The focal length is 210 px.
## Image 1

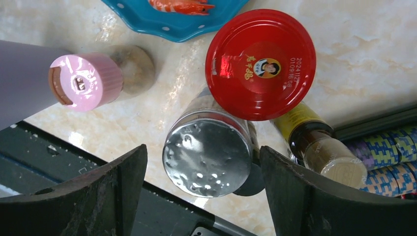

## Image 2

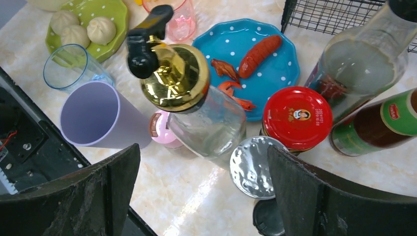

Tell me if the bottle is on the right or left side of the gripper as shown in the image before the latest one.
left
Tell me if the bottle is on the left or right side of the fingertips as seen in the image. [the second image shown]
right
